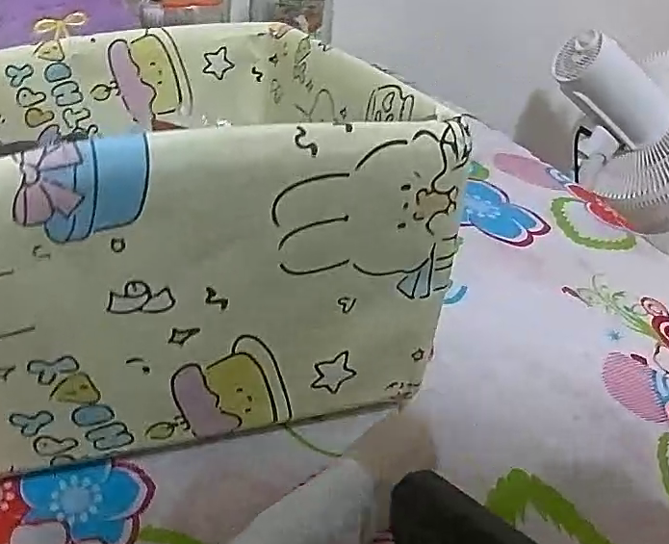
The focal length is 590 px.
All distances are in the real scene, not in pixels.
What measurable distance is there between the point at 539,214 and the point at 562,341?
0.131m

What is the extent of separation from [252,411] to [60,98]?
0.162 metres

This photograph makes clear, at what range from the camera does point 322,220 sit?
0.139m

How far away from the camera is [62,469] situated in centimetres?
15.6

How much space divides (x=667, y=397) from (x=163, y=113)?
24.8 cm

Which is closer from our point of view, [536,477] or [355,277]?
[355,277]

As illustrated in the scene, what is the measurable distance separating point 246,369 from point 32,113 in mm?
158

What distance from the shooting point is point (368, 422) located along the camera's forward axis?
7.43 inches

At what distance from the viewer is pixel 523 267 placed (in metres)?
0.291

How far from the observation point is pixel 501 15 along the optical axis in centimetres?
75.5

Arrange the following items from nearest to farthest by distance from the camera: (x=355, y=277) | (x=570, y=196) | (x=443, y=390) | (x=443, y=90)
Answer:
(x=355, y=277), (x=443, y=390), (x=570, y=196), (x=443, y=90)

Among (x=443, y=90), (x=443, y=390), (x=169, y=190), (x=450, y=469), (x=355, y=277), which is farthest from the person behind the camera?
(x=443, y=90)

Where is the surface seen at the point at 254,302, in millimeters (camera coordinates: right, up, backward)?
(-19, -8, -144)

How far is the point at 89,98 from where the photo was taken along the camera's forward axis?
9.25 inches

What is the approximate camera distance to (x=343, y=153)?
13.2cm

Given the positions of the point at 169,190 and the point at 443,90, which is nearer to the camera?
the point at 169,190

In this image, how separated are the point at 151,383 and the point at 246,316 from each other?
0.100 feet

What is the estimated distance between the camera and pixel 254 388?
161 millimetres

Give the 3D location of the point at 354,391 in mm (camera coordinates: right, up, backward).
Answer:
(6, -36, -179)

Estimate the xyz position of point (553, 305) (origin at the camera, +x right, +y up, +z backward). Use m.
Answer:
(0.103, -0.011, -0.266)

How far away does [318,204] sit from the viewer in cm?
13.6

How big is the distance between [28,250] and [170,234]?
3.1 centimetres

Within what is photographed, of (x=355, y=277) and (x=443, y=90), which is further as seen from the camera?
(x=443, y=90)
